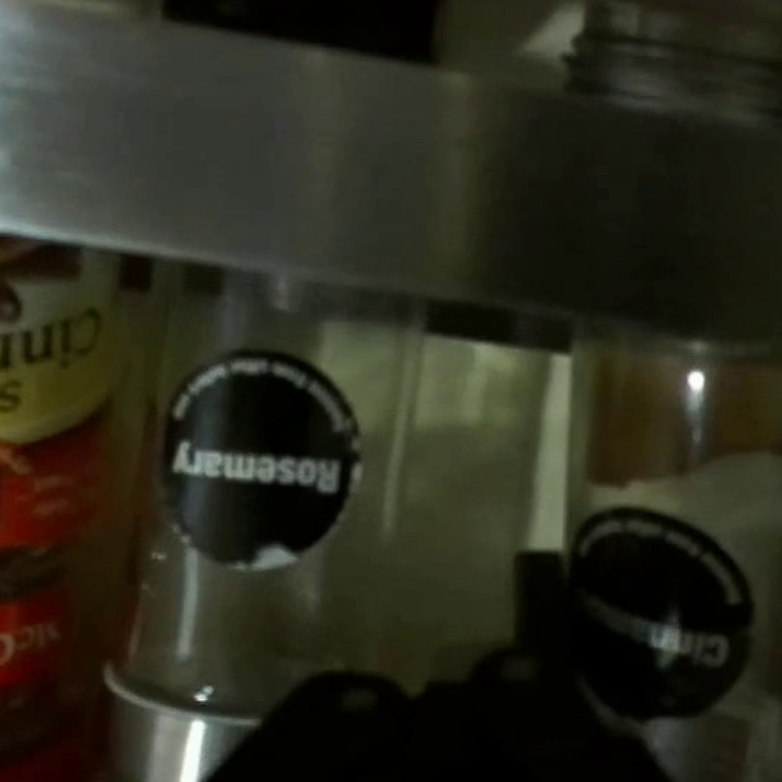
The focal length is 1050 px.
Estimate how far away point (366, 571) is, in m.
0.158
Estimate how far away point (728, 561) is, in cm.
14.3
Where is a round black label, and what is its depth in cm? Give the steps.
Pixel: (710, 586)
Endpoints: (661, 512), (661, 718)
Size in the image = 718 - 512 = 206 px
Real size ≈ 3.0 cm
Depth = focal length * real size / size in the image = 1050 * 3.0 / 206 = 15.3 cm
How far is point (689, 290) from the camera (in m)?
0.121
